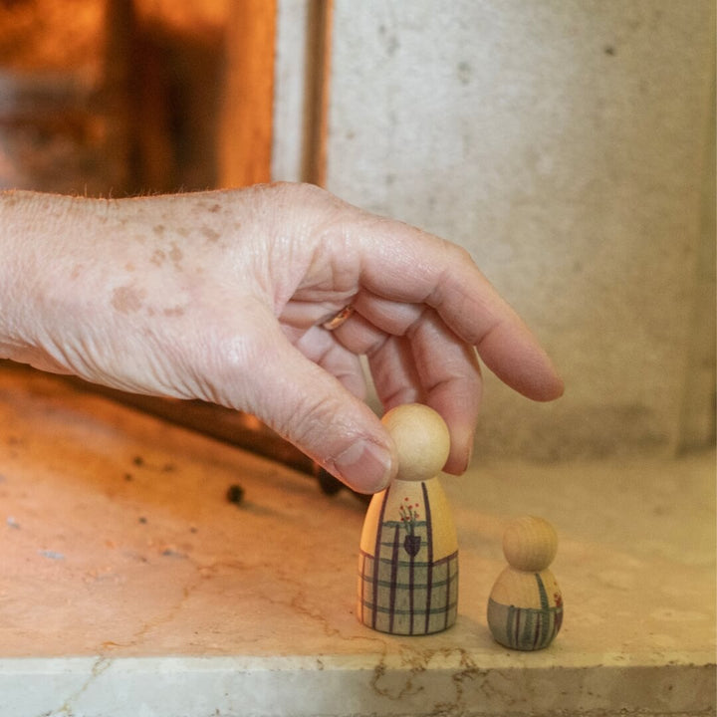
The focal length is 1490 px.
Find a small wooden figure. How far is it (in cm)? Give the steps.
Pixel: (410, 535)
Endpoints: (404, 632), (418, 405)
Span in the image = √((418 − 404)² + (632 − 405)²) = 227 px
Actual span ≈ 6.8 cm
Distance = focal length × actual span / span in the image = 1490 × 6.8 / 227 = 44.6 cm
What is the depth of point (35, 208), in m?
0.415
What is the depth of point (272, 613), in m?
0.462
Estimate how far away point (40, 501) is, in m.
0.580
